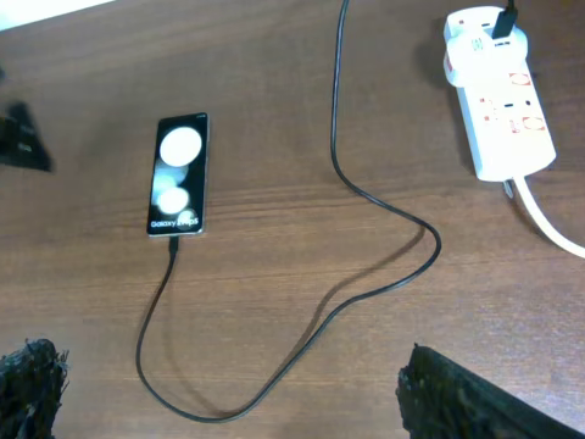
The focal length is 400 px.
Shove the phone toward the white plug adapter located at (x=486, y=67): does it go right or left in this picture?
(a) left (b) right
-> (b)
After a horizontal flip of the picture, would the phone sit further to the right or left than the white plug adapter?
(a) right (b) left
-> (a)
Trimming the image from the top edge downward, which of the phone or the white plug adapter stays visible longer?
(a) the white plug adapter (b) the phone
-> (b)
